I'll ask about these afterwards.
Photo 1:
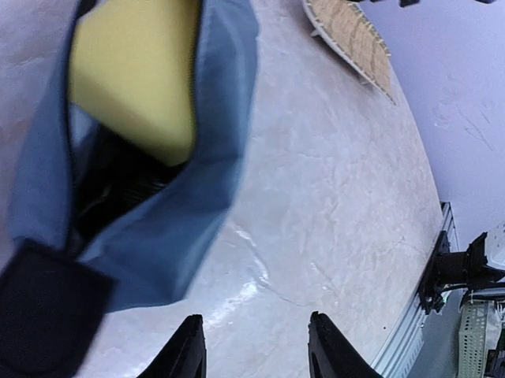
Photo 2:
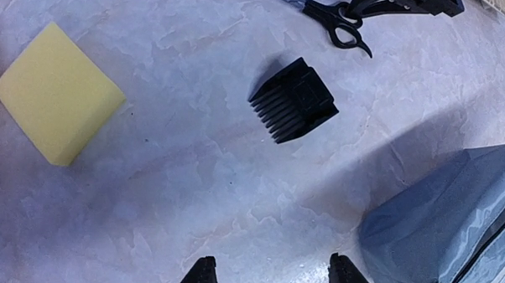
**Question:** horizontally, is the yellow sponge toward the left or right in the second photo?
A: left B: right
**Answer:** A

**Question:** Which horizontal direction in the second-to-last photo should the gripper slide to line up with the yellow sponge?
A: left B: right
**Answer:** A

